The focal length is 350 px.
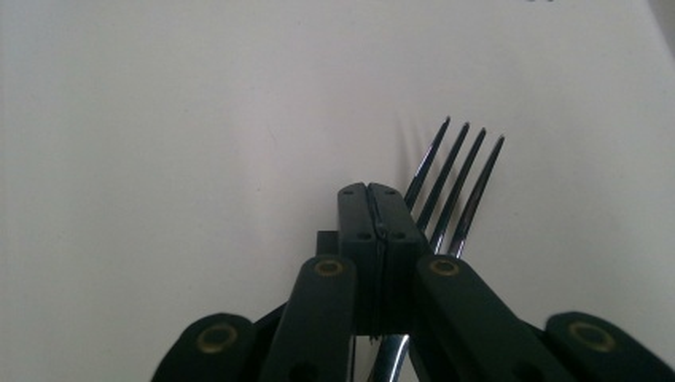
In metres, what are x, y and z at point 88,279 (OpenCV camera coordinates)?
(-0.084, 0.030, 0.115)

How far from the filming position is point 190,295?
114 mm

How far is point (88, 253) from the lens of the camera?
0.117m

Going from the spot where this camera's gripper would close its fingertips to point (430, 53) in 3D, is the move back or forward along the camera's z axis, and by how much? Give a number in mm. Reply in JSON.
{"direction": "forward", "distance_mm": 19}

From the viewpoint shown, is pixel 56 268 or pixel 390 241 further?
pixel 56 268

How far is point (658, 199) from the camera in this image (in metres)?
0.118

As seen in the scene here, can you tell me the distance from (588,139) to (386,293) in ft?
0.330

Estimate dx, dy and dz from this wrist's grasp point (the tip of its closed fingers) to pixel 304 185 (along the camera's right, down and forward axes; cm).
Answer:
(-2.0, -0.8, 0.9)

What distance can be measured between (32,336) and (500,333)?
5.50 inches

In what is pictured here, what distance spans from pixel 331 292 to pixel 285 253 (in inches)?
2.24

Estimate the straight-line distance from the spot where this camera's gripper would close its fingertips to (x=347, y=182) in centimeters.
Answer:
1.4

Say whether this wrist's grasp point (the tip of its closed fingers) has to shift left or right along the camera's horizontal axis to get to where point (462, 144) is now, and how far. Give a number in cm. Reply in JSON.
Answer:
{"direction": "right", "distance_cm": 3.6}

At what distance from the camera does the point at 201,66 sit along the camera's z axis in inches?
5.17

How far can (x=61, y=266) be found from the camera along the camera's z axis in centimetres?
11.6

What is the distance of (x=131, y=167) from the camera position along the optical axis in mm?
123

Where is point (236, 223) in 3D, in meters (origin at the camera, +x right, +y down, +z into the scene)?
(-0.035, 0.011, 0.119)

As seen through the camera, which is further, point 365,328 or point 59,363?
point 59,363

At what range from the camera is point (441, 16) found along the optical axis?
0.441 ft

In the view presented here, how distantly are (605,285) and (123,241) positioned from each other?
162 millimetres

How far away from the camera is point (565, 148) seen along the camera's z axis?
0.402ft

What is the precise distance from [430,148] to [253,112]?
6.6 centimetres

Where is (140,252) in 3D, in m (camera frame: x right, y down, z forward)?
(-0.067, 0.021, 0.117)

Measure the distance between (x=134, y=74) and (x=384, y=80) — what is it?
95mm

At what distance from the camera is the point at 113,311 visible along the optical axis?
11.3cm
